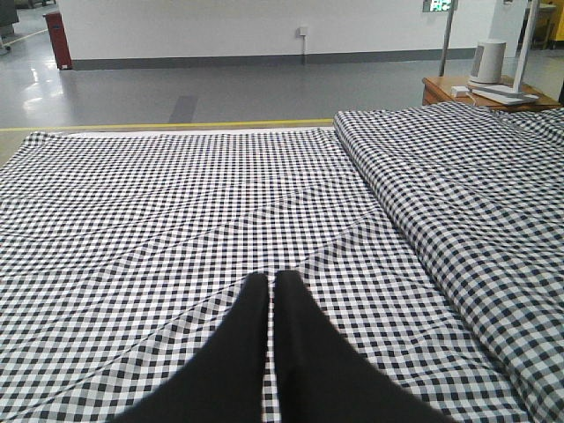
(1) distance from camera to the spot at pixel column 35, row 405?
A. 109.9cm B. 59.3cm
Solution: B
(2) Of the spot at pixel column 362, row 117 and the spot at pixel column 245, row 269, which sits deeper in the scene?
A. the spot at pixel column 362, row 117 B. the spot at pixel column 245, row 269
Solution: A
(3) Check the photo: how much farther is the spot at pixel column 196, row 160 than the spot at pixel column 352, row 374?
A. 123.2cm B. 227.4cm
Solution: A
